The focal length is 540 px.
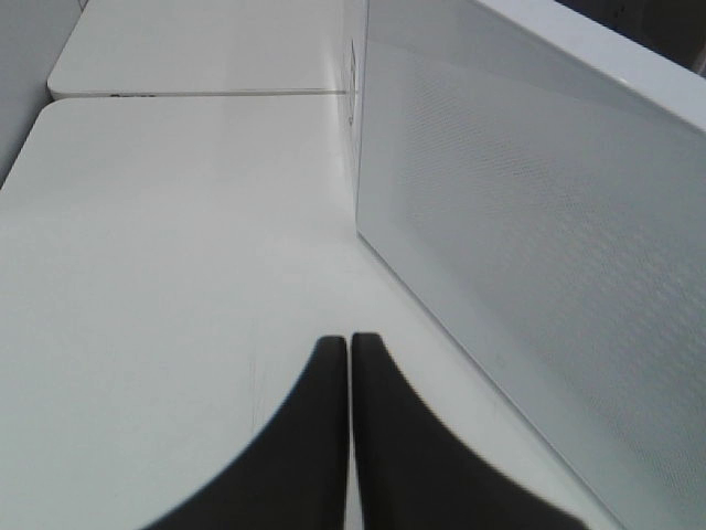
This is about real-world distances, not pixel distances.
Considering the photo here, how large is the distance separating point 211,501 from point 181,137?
584 mm

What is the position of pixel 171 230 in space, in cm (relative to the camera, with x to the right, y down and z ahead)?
(-16.7, -1.0, 50.8)

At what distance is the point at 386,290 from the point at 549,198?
0.201m

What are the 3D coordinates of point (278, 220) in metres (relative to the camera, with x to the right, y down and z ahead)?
(-0.069, -0.019, 0.516)

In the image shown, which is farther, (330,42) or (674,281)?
(330,42)

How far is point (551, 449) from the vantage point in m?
0.368

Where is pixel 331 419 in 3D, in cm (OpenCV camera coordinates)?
(-0.3, 2.8, 8.5)

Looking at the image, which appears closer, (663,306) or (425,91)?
(663,306)

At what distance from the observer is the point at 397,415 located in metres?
0.084

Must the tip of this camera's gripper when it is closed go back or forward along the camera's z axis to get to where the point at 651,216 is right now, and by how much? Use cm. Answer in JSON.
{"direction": "forward", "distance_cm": 11.6}

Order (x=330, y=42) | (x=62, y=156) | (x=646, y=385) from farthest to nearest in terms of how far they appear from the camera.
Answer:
1. (x=330, y=42)
2. (x=62, y=156)
3. (x=646, y=385)

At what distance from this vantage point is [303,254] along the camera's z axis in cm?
48.7

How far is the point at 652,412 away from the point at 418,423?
0.819ft

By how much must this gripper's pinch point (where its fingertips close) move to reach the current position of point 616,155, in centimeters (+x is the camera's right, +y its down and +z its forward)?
(11.6, -6.9, 12.0)

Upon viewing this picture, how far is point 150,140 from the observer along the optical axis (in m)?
0.599

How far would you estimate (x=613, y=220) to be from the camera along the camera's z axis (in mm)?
254

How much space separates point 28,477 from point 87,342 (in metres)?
0.102

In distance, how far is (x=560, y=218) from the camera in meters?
0.281

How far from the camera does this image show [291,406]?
89 mm

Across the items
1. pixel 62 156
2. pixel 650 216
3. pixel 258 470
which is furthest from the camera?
pixel 62 156

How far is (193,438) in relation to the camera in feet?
1.225

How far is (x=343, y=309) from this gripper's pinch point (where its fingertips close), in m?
0.326

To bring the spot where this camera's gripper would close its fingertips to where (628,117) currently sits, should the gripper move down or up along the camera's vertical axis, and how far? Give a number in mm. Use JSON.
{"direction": "up", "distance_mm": 83}

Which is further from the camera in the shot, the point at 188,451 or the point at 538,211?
the point at 188,451

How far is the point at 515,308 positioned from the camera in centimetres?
34.3

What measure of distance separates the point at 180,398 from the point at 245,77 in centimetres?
43.3

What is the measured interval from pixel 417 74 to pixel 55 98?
1.738 ft
